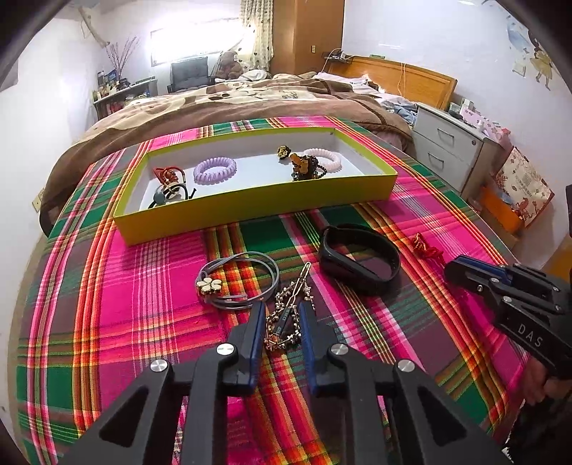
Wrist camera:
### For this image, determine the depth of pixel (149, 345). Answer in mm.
111 mm

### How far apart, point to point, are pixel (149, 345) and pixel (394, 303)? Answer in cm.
16.8 cm

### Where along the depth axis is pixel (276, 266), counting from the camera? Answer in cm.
15.1 cm

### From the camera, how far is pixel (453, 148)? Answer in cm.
69.4 cm

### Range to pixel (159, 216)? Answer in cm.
15.3 cm

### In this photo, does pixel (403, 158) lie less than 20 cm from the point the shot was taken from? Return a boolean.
false

